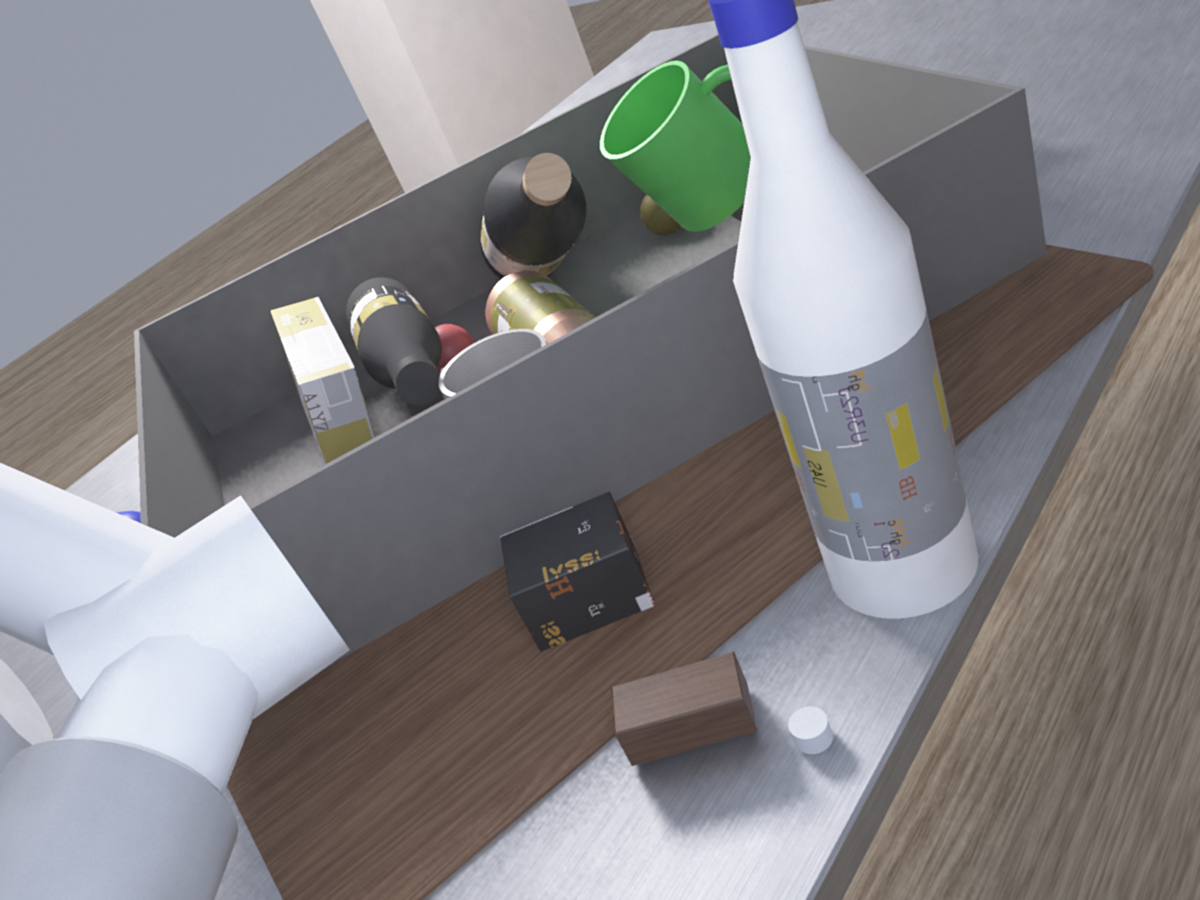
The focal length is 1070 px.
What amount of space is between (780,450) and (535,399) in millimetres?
158

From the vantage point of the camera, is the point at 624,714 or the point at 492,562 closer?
the point at 624,714

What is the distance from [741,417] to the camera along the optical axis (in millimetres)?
694

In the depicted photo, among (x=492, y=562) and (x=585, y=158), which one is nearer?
(x=492, y=562)

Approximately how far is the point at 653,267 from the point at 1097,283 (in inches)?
14.51

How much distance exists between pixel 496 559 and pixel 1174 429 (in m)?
1.623

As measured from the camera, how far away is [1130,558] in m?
1.690

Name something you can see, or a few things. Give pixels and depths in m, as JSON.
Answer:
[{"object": "cap", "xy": [810, 730], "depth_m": 0.480}, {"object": "bottle", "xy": [842, 337], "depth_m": 0.435}]

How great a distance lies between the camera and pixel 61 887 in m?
0.287

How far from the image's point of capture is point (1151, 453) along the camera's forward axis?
6.074ft

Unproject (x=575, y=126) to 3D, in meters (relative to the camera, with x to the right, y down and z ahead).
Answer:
(-0.023, -0.298, 0.980)

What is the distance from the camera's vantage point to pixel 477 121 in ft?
8.953

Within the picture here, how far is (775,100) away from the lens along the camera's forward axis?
40.3 cm

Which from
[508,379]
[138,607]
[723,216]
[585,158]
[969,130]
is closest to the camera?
[138,607]

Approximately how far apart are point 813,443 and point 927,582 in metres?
0.098

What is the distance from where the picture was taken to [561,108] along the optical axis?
1419mm

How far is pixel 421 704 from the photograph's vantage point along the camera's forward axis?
0.598 m

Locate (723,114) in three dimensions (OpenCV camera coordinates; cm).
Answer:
(8.9, -24.3, 77.1)
